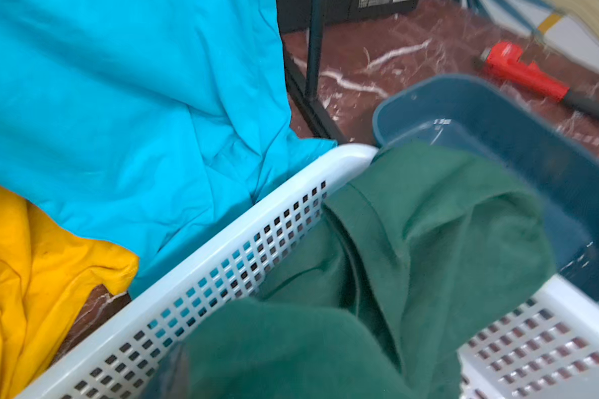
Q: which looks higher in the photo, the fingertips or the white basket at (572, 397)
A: The fingertips.
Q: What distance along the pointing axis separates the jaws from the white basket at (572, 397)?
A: 7.4 cm.
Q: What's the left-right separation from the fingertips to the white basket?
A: Right: 21.2 cm.
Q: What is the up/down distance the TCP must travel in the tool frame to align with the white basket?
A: Down: 14.7 cm.
